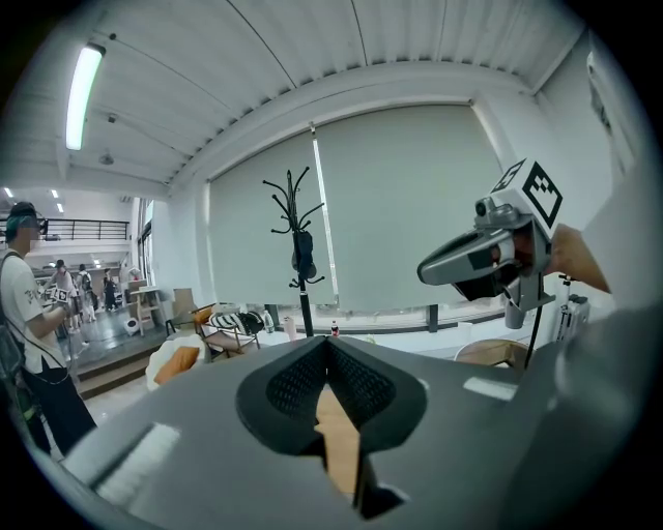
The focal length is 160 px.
From the camera, how far is the surface at (193,219)?
175 cm.
Depth to the surface at (364,324), please.
156 cm.
In this image, is the surface at (190,303) over 100 cm away from the camera? Answer yes or no.
yes
How far does the surface at (197,207) lie from the point of view of this shot?
Depth: 177 cm.
